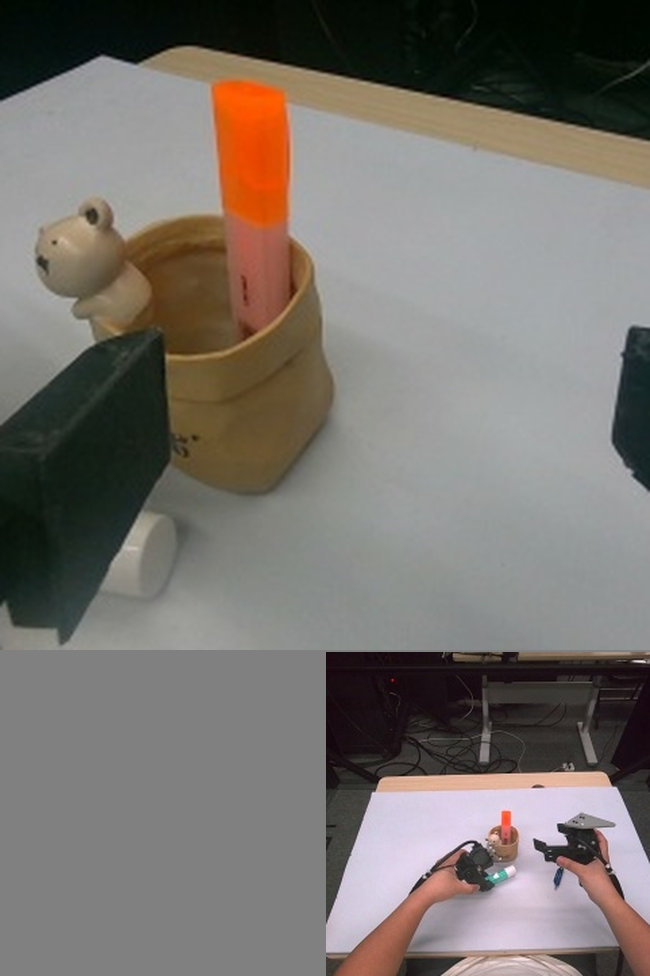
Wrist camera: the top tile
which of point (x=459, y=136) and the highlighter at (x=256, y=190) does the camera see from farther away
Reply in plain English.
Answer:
Point (x=459, y=136) sits farther back.
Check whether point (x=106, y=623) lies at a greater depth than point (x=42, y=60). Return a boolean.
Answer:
False
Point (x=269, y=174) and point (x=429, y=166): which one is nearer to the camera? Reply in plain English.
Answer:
Point (x=269, y=174) is nearer.
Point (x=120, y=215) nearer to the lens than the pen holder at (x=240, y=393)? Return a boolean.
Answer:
False
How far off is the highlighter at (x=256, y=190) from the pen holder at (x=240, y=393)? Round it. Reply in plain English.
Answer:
roughly 6 cm
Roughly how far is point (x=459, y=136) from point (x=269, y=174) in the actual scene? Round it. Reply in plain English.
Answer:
29 cm or so.
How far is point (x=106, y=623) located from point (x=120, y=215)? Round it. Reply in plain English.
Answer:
Around 25 cm.
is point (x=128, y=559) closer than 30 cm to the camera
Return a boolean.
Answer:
True
